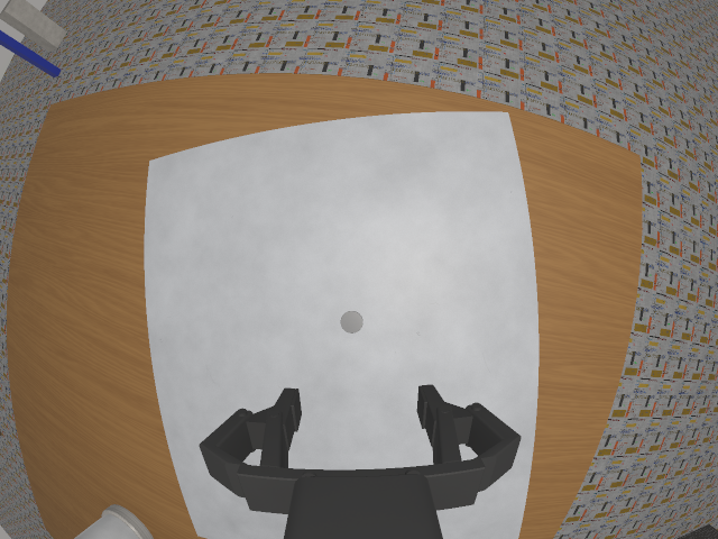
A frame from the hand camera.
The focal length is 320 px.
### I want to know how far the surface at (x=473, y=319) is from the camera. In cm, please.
24.7 centimetres

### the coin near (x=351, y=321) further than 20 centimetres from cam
yes

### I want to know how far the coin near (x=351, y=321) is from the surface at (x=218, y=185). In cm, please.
17.3 centimetres

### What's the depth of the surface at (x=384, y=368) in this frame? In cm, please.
25.2 centimetres

